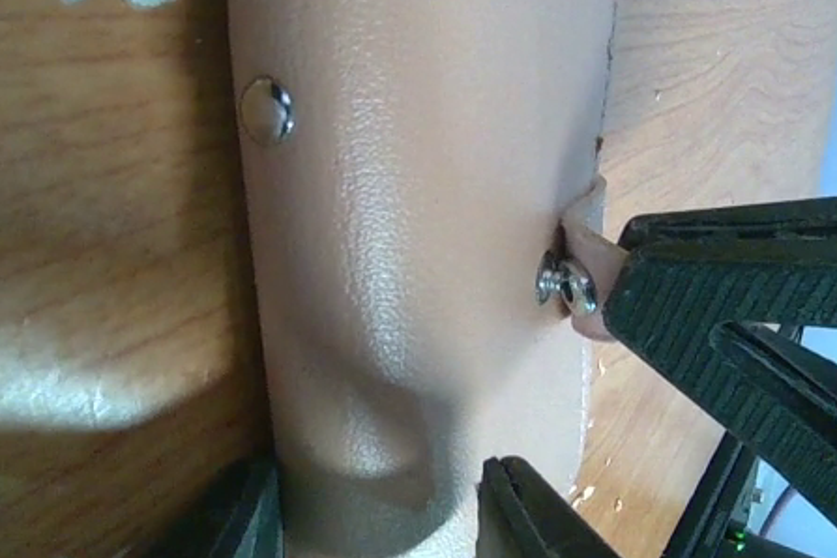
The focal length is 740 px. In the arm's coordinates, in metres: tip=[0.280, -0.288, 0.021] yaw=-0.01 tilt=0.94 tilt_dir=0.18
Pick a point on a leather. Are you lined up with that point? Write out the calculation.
Leather: at (439, 60)
Going straight down, the gripper lands at: (375, 504)
Offset right in the image ≈ 0.005 m
Offset up in the image ≈ 0.055 m
Image right, in the arm's axes = (cos(yaw), sin(yaw)) = (cos(-0.01), sin(-0.01)) = (1.000, -0.010)
Image up, in the arm's axes = (-sin(yaw), cos(yaw)) = (0.010, 1.000)
Move = offset right × image right + offset up × image up = 0.005 × (1.000, -0.010) + 0.055 × (0.010, 1.000) = (0.006, 0.055) m
Goal = tip + move = (0.280, -0.288) + (0.006, 0.055) = (0.286, -0.233) m
Distance to move = √(0.006² + 0.055²) = 0.055 m
Lined up (within 0.02 m)? 0.055 ≥ 0.02, so no
